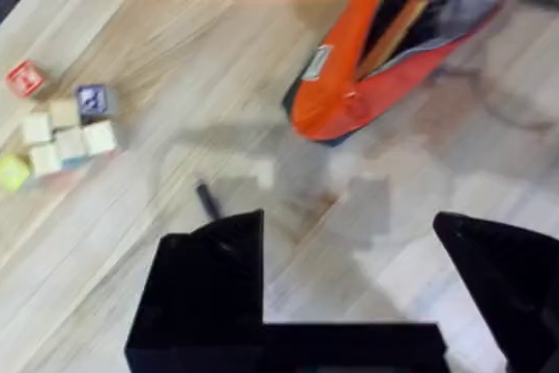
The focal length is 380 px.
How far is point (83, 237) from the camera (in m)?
0.424
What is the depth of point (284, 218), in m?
0.420
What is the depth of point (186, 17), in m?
0.414
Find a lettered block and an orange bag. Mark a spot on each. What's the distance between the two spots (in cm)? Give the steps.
Lettered block: at (25, 78), depth ≈ 38.7 cm
Orange bag: at (335, 98), depth ≈ 33.2 cm
Offset in the image plane ≈ 31.0 cm
Depth offset = 38.7 - 33.2 = 5.5 cm
Straight-line distance = √(offset in the image plane² + depth offset²) = √(31.0² + 5.5²) = 31.5 cm
